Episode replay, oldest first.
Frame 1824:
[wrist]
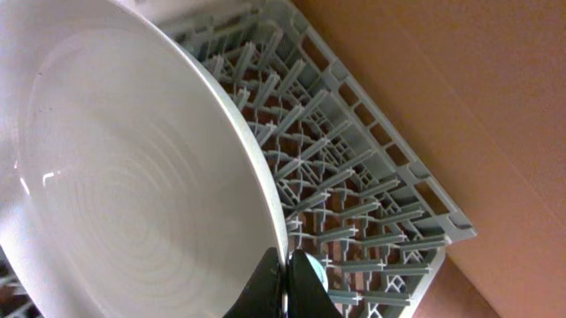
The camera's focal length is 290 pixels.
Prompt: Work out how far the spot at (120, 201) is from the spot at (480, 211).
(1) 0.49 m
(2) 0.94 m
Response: (1) 0.49 m

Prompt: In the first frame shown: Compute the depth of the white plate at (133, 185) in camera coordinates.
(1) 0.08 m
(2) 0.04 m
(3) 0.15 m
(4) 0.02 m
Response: (3) 0.15 m

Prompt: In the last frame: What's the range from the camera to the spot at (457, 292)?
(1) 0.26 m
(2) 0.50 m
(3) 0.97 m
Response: (2) 0.50 m

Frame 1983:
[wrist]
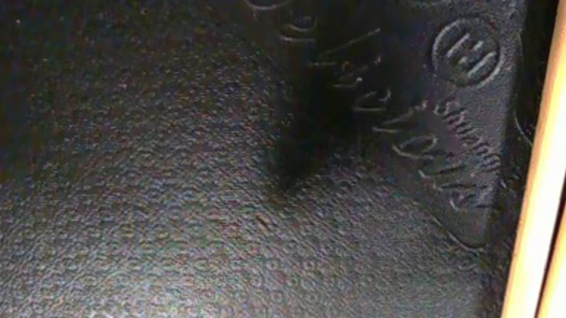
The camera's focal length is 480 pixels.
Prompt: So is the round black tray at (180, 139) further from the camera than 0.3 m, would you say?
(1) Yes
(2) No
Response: (2) No

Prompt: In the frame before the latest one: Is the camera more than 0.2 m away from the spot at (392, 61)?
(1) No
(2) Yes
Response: (2) Yes

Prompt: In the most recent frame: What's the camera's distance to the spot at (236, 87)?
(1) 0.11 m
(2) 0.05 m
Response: (1) 0.11 m

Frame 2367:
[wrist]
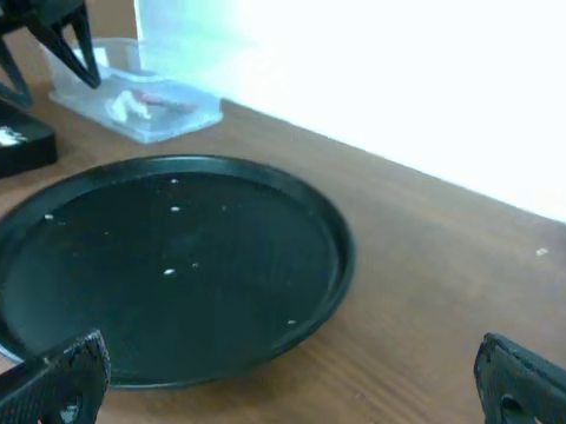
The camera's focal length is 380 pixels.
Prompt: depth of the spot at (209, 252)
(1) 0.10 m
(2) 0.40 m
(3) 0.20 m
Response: (2) 0.40 m

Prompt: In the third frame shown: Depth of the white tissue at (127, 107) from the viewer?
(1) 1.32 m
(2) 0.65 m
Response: (2) 0.65 m

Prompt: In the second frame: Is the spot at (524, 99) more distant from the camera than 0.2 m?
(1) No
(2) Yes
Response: (1) No

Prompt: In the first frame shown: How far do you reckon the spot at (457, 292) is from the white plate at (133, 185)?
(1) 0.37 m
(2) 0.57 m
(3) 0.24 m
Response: (2) 0.57 m

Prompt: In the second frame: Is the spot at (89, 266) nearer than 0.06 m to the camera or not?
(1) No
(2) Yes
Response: (1) No

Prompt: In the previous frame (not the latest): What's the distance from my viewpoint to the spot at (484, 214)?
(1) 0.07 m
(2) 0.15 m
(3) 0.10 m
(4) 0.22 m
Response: (3) 0.10 m

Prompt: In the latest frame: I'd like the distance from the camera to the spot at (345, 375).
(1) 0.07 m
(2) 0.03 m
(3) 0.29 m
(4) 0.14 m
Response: (3) 0.29 m

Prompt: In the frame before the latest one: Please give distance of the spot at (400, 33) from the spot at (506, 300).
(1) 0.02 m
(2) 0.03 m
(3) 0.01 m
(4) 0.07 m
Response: (4) 0.07 m

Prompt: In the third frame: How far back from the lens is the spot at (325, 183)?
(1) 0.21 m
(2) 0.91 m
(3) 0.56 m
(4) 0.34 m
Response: (3) 0.56 m

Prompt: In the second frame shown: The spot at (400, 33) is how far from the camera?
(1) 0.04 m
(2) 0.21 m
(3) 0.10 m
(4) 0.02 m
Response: (3) 0.10 m

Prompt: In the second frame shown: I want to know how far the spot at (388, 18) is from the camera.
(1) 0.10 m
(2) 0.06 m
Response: (1) 0.10 m

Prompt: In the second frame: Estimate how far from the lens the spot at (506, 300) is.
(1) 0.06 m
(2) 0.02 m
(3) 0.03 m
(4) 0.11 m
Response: (4) 0.11 m

